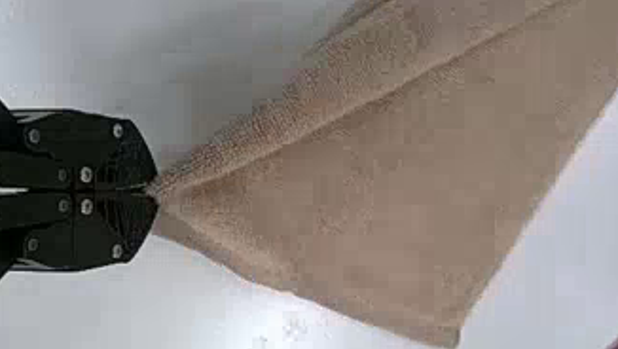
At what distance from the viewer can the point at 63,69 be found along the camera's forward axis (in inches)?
8.15

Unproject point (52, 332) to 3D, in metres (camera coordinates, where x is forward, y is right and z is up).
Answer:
(0.239, -0.155, -0.096)

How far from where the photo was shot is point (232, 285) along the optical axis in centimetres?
27.2

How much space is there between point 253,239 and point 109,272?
0.089 m

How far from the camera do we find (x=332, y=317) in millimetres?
307

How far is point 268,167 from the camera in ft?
0.840

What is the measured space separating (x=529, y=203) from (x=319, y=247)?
7.25 inches

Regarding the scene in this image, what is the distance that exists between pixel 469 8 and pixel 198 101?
182mm

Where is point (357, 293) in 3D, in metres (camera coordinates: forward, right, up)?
(0.305, 0.036, -0.088)

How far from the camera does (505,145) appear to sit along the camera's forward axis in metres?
0.316

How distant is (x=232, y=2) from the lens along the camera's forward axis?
0.742 feet

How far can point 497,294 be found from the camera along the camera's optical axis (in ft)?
1.179

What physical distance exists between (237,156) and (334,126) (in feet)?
0.218

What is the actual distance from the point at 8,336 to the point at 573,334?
18.83 inches

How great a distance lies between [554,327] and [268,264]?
306 millimetres

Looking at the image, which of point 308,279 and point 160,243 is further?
point 308,279

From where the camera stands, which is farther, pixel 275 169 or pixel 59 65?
pixel 275 169

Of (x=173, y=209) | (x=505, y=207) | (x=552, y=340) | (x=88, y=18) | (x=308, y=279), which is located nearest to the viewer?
(x=88, y=18)

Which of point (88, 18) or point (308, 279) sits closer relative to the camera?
point (88, 18)

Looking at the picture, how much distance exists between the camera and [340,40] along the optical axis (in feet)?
0.821

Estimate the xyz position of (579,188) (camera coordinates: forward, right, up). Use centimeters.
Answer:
(35.5, 23.0, -1.2)

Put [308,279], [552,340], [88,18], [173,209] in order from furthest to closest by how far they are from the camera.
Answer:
[552,340]
[308,279]
[173,209]
[88,18]

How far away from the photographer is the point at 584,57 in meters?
0.319
